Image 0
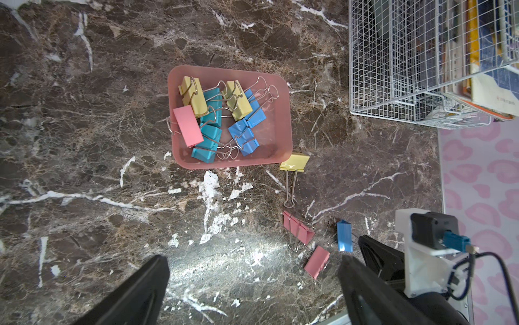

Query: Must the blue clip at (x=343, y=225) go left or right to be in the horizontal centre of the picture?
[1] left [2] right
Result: [1]
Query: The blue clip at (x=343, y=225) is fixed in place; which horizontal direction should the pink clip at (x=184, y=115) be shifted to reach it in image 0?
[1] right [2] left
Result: [1]
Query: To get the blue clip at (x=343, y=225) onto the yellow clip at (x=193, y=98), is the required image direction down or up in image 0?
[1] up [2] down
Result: [1]
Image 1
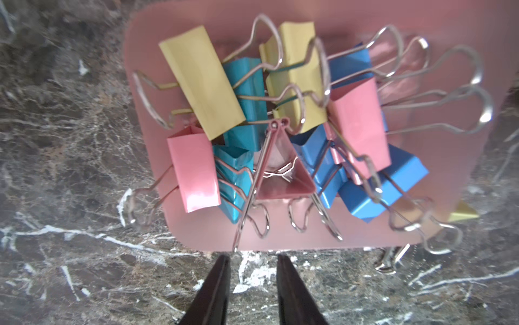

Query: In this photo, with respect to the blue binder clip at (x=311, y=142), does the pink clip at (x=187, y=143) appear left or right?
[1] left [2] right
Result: [1]
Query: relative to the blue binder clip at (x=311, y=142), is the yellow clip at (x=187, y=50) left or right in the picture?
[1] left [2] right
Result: [1]
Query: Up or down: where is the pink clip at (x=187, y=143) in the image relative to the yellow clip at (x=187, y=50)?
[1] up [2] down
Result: [2]
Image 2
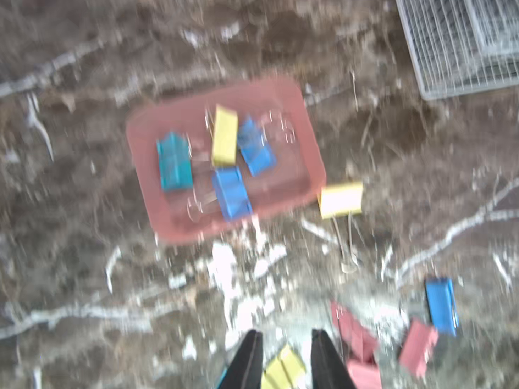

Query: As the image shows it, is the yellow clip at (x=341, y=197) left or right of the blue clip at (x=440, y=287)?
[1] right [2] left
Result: [2]
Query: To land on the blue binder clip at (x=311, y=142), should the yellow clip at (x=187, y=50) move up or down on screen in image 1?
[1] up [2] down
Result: [2]
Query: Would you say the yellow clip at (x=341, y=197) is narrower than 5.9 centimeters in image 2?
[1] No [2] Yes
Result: [2]
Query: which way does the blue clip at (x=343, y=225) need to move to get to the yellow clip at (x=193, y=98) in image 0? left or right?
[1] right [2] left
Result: [2]
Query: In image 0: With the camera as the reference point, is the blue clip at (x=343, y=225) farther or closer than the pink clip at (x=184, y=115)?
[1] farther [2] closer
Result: [1]
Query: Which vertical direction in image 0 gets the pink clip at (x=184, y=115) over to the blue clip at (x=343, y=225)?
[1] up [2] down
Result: [2]
